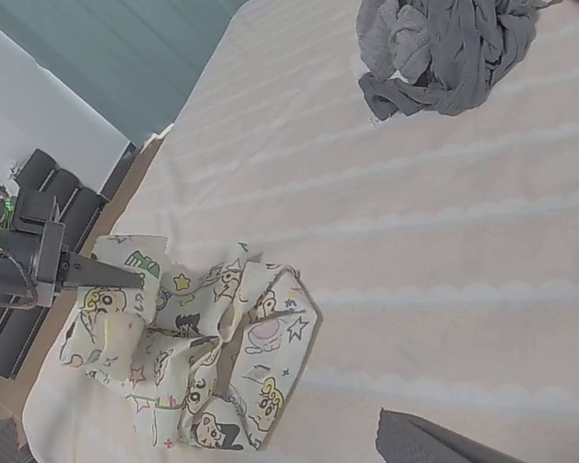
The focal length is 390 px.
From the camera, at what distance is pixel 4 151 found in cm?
173.0

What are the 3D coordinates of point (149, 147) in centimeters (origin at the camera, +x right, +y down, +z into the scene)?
(-93.6, -58.3, 248.7)

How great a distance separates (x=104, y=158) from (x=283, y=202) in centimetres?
216.1

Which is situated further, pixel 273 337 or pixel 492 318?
pixel 273 337

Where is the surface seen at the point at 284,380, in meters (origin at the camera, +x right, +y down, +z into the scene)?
(-0.001, 0.132, 0.336)

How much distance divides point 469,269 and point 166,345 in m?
0.285

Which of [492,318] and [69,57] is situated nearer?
[492,318]

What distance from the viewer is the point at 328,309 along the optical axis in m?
0.366

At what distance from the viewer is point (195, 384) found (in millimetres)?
342

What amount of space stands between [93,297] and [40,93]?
222.7cm

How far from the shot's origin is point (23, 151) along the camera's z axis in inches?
71.79

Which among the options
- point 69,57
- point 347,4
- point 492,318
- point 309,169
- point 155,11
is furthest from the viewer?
point 69,57

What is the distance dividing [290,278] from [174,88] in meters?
1.990

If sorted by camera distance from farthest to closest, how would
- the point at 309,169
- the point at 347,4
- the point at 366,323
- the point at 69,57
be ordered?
the point at 69,57 > the point at 347,4 > the point at 309,169 > the point at 366,323

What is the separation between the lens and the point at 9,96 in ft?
5.701

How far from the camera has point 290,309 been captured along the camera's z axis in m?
0.381

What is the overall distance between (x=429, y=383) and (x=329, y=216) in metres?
0.216

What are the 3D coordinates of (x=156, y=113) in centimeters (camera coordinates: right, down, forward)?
(-80.8, -75.1, 226.1)

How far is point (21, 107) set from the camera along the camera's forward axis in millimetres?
1798

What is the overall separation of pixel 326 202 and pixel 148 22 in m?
1.774

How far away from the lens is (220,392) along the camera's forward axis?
0.353m

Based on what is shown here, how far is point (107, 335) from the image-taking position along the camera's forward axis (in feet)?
1.043

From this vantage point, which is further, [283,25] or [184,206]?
[283,25]
